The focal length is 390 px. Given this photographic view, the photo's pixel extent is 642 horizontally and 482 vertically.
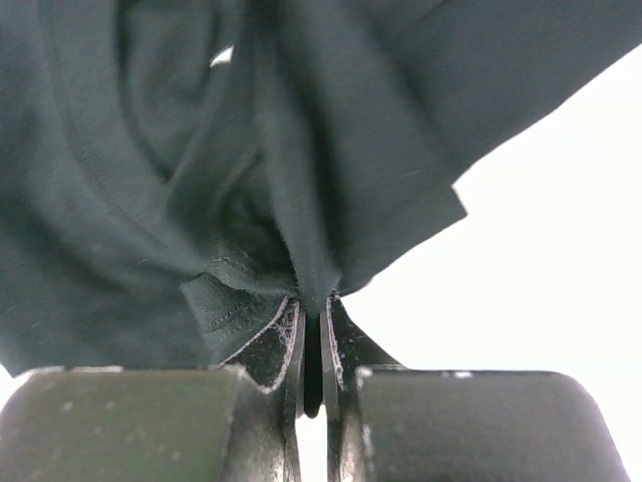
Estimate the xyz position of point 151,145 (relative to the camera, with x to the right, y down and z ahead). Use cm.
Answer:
(-6.9, -4.0, 16.2)

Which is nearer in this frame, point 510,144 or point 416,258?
point 510,144

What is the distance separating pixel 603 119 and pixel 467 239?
8.0 cm

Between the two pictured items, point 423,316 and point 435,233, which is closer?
point 435,233

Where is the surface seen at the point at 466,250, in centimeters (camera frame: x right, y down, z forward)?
(7.5, 0.4, 20.0)

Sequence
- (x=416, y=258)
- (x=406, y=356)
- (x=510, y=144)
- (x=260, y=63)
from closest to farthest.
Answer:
(x=260, y=63)
(x=510, y=144)
(x=416, y=258)
(x=406, y=356)

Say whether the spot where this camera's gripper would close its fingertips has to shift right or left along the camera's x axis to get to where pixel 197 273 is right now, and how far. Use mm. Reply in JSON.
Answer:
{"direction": "left", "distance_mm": 56}

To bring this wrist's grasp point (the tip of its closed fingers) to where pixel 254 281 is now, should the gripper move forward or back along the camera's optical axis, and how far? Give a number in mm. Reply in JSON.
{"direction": "forward", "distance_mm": 26}

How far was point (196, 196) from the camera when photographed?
16.8 cm

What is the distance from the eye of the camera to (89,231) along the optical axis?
0.570 ft

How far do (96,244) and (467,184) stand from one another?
0.174 m

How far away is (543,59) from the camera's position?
0.165 metres

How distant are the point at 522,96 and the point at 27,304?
0.240m

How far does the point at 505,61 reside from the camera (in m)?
0.163

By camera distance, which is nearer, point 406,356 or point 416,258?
point 416,258

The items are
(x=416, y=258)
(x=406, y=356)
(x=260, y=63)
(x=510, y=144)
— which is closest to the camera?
(x=260, y=63)

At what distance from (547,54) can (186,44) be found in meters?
0.149

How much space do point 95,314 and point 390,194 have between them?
0.152 m

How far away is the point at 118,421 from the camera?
0.031 m

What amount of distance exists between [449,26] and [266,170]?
9.4cm

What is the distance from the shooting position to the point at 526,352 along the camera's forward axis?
0.748 feet

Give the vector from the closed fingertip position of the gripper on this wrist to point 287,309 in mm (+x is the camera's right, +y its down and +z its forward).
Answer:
(-7, -1, -33)

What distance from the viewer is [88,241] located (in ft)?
0.579

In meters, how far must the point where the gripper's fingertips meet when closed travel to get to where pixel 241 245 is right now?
0.047

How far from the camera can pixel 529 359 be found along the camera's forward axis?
230 mm

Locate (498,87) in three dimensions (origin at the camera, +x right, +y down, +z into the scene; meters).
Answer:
(0.077, -0.066, 0.167)

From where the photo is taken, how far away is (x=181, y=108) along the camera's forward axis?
0.522 feet
